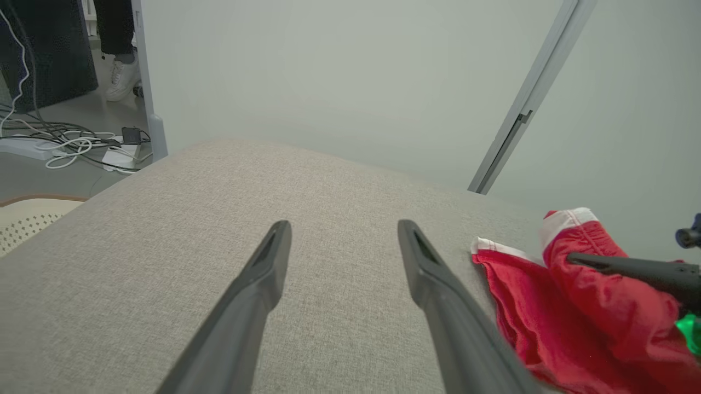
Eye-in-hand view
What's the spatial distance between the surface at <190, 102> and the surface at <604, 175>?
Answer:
Just about 120.0cm.
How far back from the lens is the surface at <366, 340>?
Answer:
The depth is 20.8cm.
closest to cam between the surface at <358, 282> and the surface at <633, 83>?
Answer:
The surface at <358, 282> is nearer.
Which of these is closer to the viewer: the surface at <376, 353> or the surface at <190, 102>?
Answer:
I'd say the surface at <376, 353>.
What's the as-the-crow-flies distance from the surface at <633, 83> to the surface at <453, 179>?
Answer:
47.5cm
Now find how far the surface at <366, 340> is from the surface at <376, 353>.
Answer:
My estimate is 1.2cm.
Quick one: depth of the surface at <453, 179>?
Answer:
Somewhere near 79.7cm.
